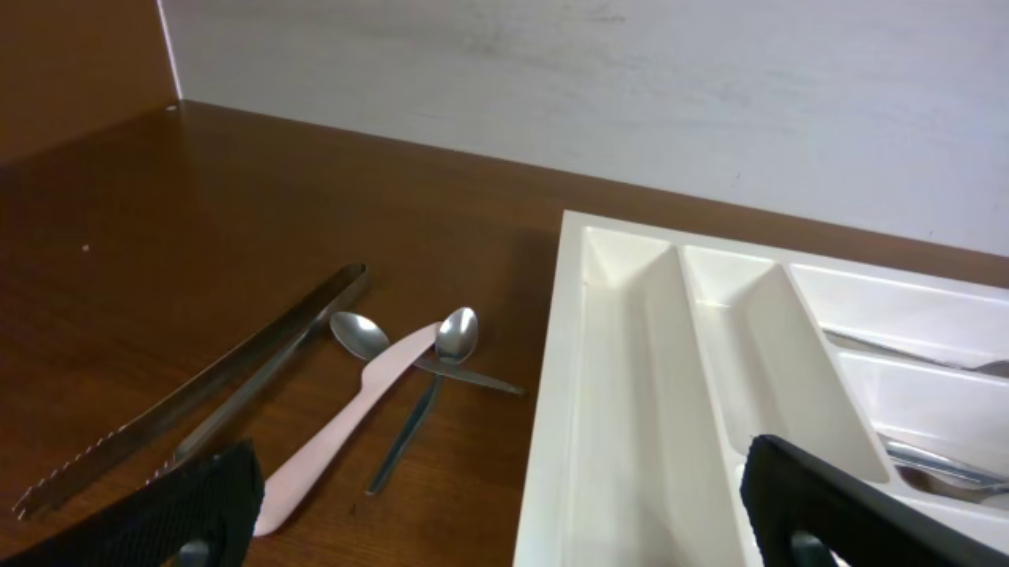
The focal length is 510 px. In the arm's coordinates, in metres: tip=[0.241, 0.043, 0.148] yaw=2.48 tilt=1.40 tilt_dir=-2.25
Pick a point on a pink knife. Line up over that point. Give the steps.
Pink knife: at (289, 482)
Where the gripper would land: below the picture
Gap right in the picture ≈ -0.088 m
Gap up in the picture ≈ 0.087 m
Picture right, in the arm's axes = (cos(yaw), sin(yaw)) = (cos(2.48), sin(2.48)) = (-0.789, 0.614)
Picture up, in the arm's axes = (-sin(yaw), cos(yaw)) = (-0.614, -0.789)
Move = gap right · picture right + gap up · picture up = -0.088 · (-0.789, 0.614) + 0.087 · (-0.614, -0.789) = (0.016, -0.123) m
Goal = tip + move = (0.241, 0.043) + (0.016, -0.123) = (0.257, -0.080) m
Length of the move = √(0.016² + (-0.123)²) = 0.124 m
Lined up before moving (within 0.02 m)? 0.124 ≥ 0.02, so no
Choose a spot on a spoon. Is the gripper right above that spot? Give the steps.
Spoon: at (457, 331)
Where the gripper would land: below the picture
Gap right in the picture ≈ -0.015 m
Gap up in the picture ≈ 0.192 m
Picture right, in the arm's axes = (cos(yaw), sin(yaw)) = (cos(2.48), sin(2.48)) = (-0.789, 0.614)
Picture up, in the arm's axes = (-sin(yaw), cos(yaw)) = (-0.614, -0.789)
Move = gap right · picture right + gap up · picture up = -0.015 · (-0.789, 0.614) + 0.192 · (-0.614, -0.789) = (-0.106, -0.161) m
Goal = tip + move = (0.241, 0.043) + (-0.106, -0.161) = (0.135, -0.118) m
Length of the move = √((-0.106)² + (-0.161)²) = 0.193 m
Lined up (within 0.02 m)? 0.193 ≥ 0.02, so no
